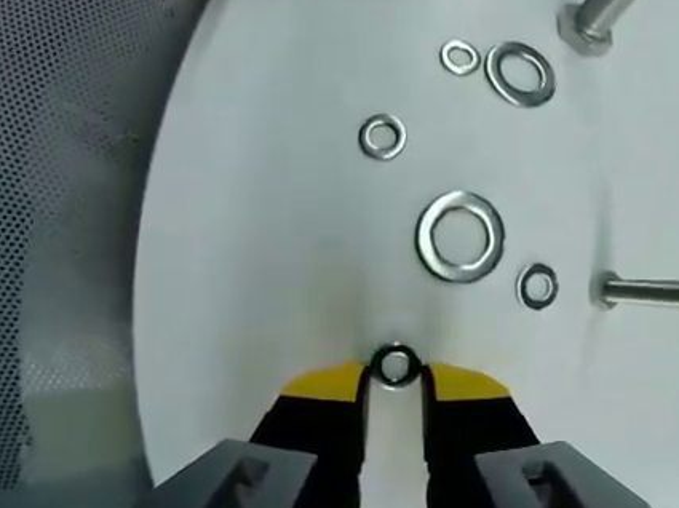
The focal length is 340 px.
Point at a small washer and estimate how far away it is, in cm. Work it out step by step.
Position in the image: (381, 122)
Opposite edges: (366, 154), (400, 120)
Span in pixels = √((400 − 366)² + (154 − 120)²) = 48 px
Physical span ≈ 2.0 cm
Distance from the camera = focal length × physical span / span in pixels = 340 × 2.0 / 48 = 14.2 cm
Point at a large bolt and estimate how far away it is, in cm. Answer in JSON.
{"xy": [583, 23], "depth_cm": 12.8}
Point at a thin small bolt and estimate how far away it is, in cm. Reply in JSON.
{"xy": [627, 294], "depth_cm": 10.4}
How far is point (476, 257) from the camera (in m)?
0.126
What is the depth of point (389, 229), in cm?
13.0
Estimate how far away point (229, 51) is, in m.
0.143
